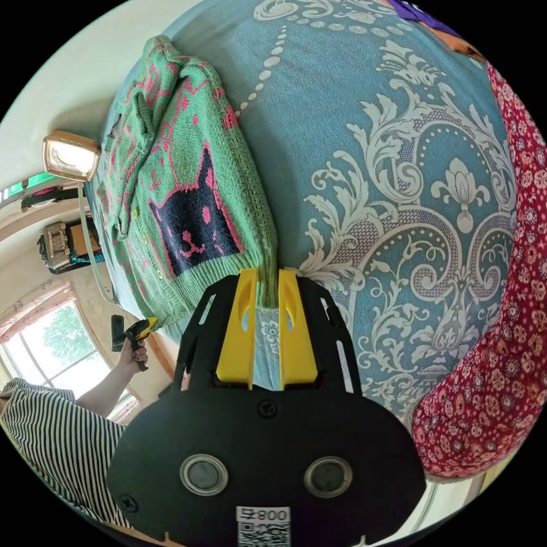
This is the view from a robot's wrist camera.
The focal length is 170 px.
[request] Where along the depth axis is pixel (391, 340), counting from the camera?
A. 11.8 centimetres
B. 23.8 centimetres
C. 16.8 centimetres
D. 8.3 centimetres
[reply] C
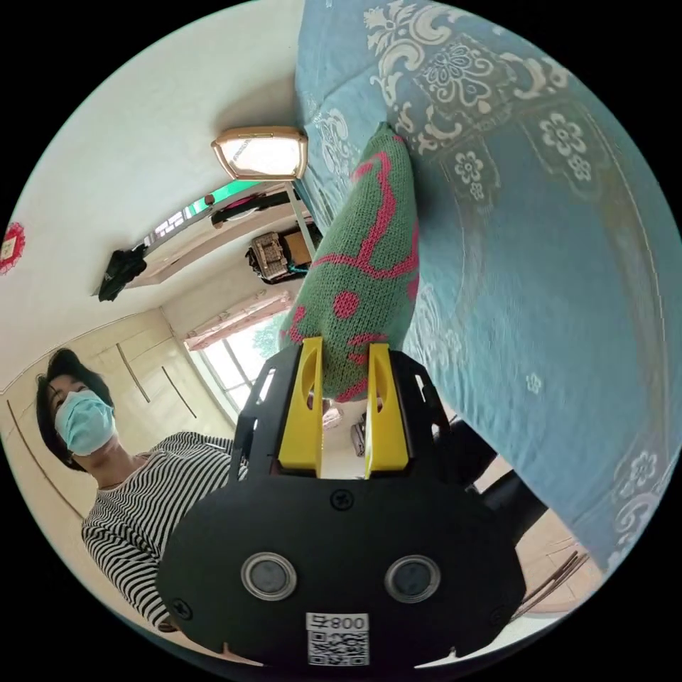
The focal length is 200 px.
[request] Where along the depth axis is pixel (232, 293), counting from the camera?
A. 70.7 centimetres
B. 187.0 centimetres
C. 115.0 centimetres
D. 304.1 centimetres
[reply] D
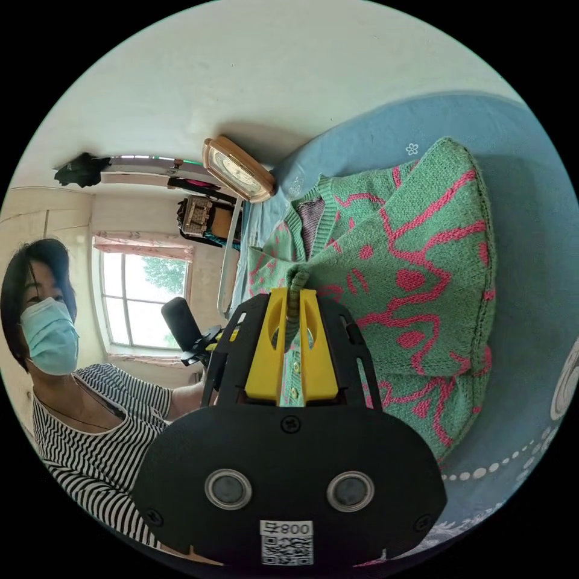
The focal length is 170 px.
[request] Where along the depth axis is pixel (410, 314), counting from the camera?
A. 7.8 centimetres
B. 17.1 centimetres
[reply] B
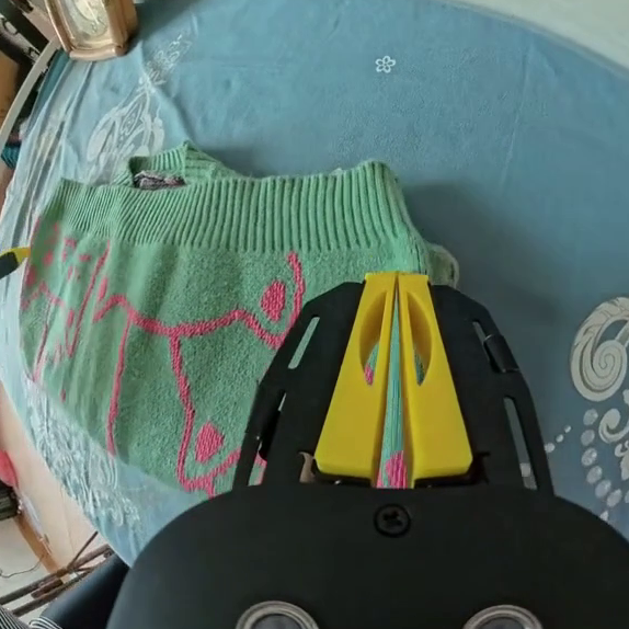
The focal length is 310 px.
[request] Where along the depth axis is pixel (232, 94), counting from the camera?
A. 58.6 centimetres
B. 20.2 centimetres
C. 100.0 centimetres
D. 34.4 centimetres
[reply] D
